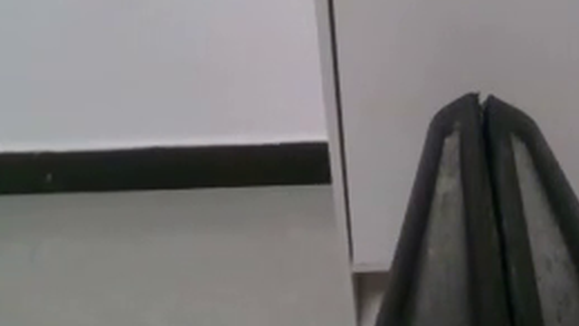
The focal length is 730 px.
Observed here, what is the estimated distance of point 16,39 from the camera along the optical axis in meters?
0.953

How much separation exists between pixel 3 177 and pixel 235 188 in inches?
12.44

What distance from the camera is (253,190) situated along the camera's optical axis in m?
1.082

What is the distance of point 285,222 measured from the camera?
1.029 metres

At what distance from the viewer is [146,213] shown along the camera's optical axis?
1.075 m

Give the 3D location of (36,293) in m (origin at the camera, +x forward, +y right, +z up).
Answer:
(1.004, -0.313, -0.166)

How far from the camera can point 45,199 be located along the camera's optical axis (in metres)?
1.119

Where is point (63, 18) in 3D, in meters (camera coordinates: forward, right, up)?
(0.929, -0.262, 0.172)

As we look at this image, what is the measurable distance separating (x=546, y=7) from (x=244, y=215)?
1.983 feet

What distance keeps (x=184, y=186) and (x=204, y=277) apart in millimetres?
159

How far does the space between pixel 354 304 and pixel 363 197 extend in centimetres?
17.4

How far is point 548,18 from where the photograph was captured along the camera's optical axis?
54.1cm

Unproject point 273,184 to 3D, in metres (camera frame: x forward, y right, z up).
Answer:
(1.073, -0.017, -0.030)

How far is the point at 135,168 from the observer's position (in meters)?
1.073

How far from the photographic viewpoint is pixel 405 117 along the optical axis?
23.98 inches

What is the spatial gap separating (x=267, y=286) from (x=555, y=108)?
1.592ft

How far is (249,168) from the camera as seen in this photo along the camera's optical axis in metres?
1.059
